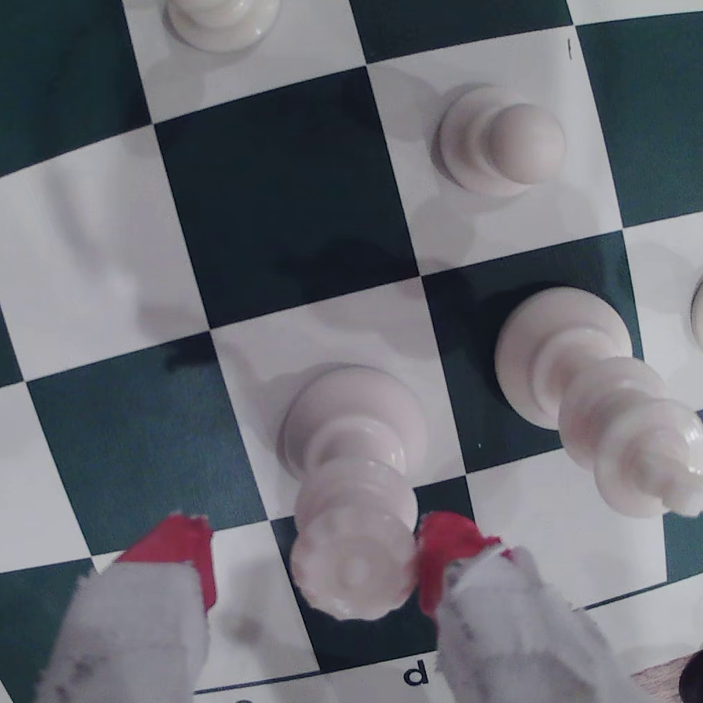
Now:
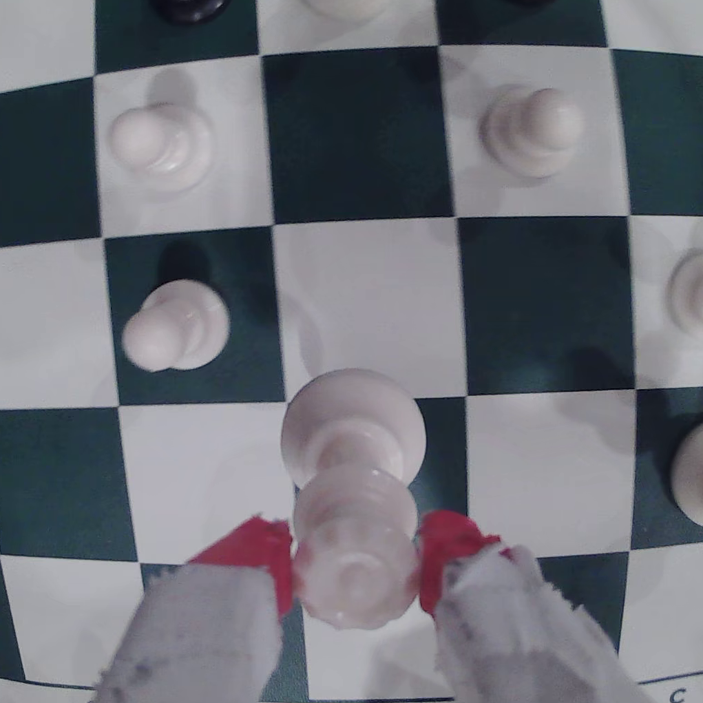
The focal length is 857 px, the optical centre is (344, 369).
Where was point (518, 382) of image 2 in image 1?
[270, 300]
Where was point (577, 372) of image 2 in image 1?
[340, 271]
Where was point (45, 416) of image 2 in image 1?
out of view
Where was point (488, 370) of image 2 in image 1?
[231, 293]
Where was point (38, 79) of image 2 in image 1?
out of view
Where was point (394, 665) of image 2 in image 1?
[231, 645]
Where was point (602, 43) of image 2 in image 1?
out of view
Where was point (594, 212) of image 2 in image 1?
[317, 76]
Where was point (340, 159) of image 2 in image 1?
[19, 103]
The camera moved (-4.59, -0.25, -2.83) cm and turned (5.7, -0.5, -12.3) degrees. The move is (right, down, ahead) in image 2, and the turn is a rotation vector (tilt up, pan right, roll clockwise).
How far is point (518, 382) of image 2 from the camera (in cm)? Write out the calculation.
In image 1: (270, 300)
Lens distortion: small
Without the rotation = (270, 300) rotated by (-5.7, 0.5, 12.3) degrees = (285, 371)
Parallax in x = 285 − 518 = -233 px
Pixels from centre = 285 − 344 = -59 px
Depth = (focal length × move right − pixels from centre × move ahead) / parallax = (857 × (-4.59) − (-59) × (-2.83)) / (-233) = (-3933.63 − 166.97) / (-233) = -4100.6 / (-233) = 17.6 cm
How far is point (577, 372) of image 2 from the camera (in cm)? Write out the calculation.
In image 1: (340, 271)
Lens distortion: too large to triangulate
Depth ≈ 17.3 cm
